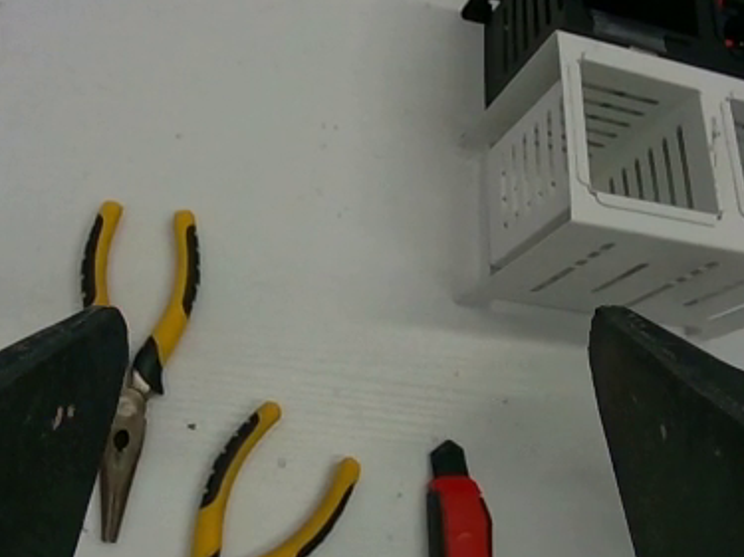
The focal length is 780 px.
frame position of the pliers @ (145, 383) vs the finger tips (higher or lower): Lower
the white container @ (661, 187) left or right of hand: Right
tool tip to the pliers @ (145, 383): 26cm
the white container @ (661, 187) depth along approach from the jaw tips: 21cm
